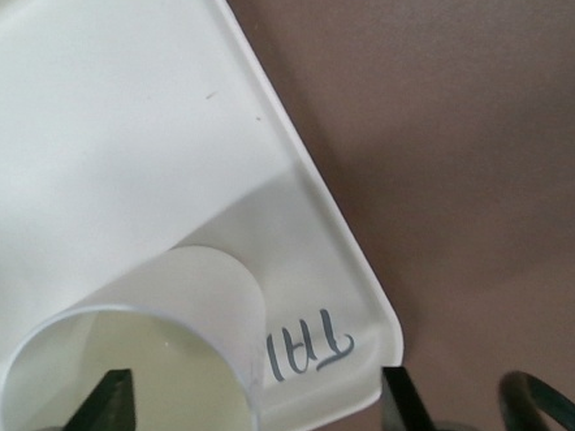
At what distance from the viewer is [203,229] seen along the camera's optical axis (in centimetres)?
21.6

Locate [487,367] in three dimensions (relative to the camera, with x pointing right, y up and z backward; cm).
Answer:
(8.8, -6.7, -22.3)

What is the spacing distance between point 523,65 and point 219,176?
12.8 cm

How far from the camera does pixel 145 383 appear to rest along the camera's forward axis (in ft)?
0.67

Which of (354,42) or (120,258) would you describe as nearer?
(354,42)

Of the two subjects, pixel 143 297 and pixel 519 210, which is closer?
pixel 143 297

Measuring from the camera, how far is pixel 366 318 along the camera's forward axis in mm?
220

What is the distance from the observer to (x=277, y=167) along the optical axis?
0.676ft

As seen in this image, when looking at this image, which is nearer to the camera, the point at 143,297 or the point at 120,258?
the point at 143,297

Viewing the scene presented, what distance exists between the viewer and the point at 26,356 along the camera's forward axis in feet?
0.50

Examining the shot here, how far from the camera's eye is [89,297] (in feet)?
0.54

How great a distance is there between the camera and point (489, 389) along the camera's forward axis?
8.89 inches

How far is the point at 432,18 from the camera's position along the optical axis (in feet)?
0.62

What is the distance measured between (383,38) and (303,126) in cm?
4.6

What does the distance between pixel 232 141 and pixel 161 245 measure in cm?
5.6

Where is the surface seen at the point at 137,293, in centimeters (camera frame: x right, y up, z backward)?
(-4.6, -2.4, -15.4)

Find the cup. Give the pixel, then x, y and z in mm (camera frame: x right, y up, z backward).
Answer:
[150,386], at (-55, -68, -203)

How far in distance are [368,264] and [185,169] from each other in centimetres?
8.5
